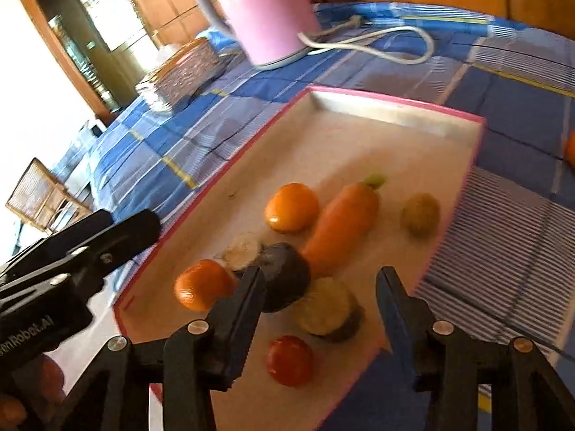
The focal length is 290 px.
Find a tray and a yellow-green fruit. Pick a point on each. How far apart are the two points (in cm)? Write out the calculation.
Tray: at (329, 138), depth ~ 27.4 cm
Yellow-green fruit: at (422, 210), depth ~ 17.3 cm
Gap across the image ~ 8.6 cm
Depth gap = 27.4 - 17.3 = 10.1 cm
Total distance = sqrt(gap across the image**2 + depth gap**2) = sqrt(8.6**2 + 10.1**2) = 13.3 cm
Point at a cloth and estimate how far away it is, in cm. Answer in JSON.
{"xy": [535, 258], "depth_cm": 14.4}
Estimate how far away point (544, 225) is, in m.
0.15
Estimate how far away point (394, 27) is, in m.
0.43
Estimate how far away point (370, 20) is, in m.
0.47
